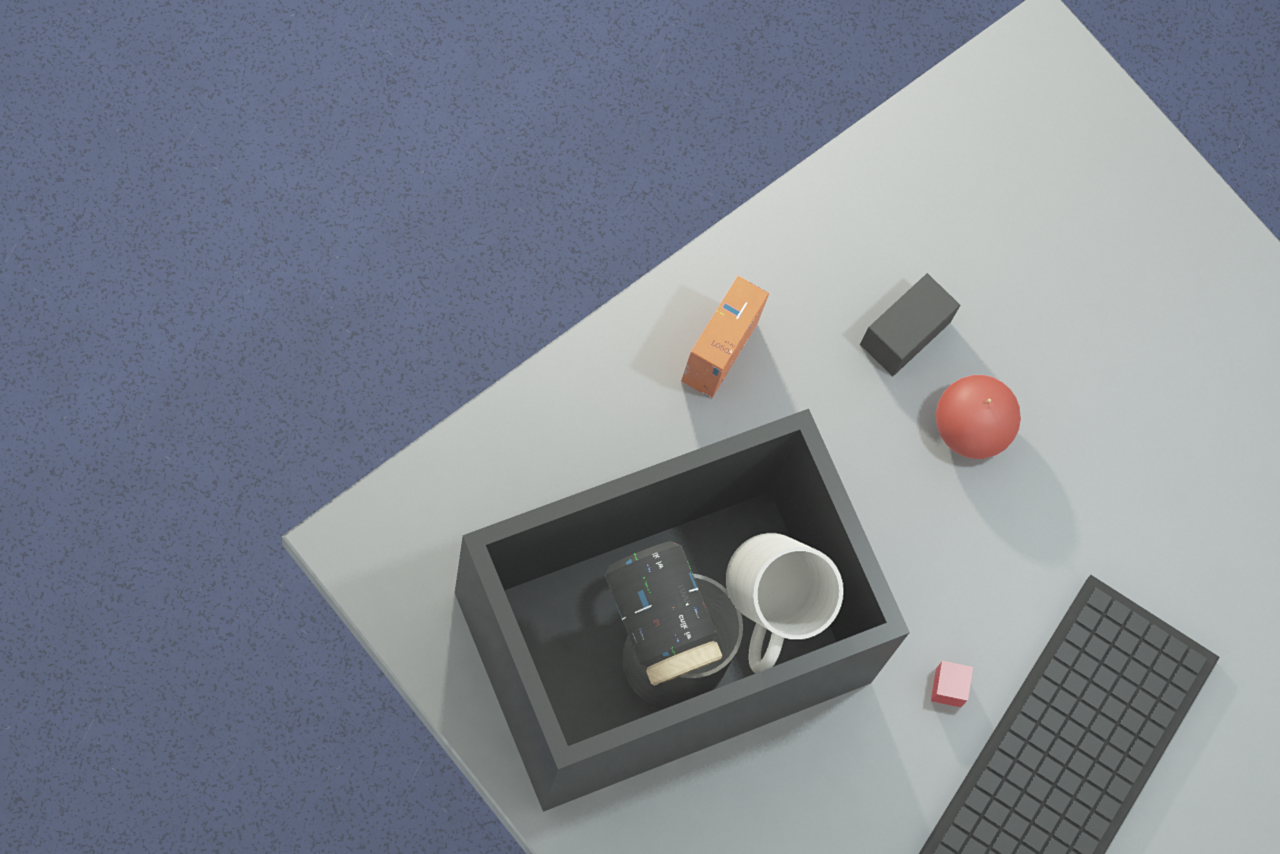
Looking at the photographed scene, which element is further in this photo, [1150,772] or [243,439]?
[243,439]

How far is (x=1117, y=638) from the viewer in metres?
2.364

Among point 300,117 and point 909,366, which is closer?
point 909,366

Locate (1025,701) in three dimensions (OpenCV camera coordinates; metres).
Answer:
(0.325, 0.232, 2.338)

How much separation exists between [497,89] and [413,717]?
0.745 m

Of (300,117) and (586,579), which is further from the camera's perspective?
(300,117)

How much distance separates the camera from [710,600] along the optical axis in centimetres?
227.6

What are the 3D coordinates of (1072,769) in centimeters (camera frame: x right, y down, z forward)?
(36.2, 28.7, 232.0)

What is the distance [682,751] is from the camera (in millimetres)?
2278

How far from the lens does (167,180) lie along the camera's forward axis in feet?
10.223

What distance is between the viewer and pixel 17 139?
3.114 meters

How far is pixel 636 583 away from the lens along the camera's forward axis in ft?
7.079

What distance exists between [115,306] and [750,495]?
0.984 meters

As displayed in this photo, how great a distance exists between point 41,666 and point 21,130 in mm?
621

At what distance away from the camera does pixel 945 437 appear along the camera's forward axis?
2385 millimetres

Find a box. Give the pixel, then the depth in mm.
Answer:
[909,324], 2405 mm

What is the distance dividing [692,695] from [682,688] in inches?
1.19

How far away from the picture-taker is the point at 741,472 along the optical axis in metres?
2.284
